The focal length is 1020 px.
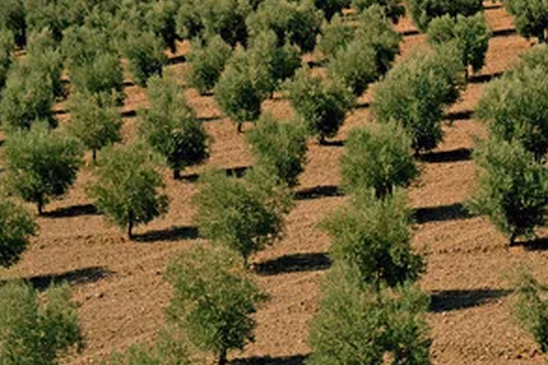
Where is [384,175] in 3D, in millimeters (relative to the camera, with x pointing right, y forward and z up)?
(6004, 55004, 406)

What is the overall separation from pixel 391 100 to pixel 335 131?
7170 millimetres

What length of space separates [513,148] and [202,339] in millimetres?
19854

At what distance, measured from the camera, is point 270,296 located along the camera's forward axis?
45690 millimetres

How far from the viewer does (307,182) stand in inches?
2542

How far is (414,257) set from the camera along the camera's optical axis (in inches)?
1725

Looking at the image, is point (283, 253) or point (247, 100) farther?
point (247, 100)

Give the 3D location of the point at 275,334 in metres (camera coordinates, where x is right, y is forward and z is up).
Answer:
(0.09, 42.75, -6.34)

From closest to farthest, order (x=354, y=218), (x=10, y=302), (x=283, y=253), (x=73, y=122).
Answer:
(x=10, y=302) → (x=354, y=218) → (x=283, y=253) → (x=73, y=122)

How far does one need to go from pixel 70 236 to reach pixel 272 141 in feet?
43.2

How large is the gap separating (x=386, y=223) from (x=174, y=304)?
10220 mm

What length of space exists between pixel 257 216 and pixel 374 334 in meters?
18.1

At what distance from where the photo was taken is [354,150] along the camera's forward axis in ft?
185

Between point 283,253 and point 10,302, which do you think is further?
point 283,253

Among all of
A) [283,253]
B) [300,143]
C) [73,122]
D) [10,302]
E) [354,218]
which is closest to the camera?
[10,302]

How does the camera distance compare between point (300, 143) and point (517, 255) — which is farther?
point (300, 143)

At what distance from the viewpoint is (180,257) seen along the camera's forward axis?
40.2 m

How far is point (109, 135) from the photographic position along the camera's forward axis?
73.0 m

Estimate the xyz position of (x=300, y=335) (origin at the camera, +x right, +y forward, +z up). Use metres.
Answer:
(1.10, 42.21, -6.35)

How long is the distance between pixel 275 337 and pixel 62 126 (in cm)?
4216

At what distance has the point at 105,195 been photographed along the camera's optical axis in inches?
2240

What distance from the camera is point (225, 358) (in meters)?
40.0

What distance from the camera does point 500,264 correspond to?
47.5 meters
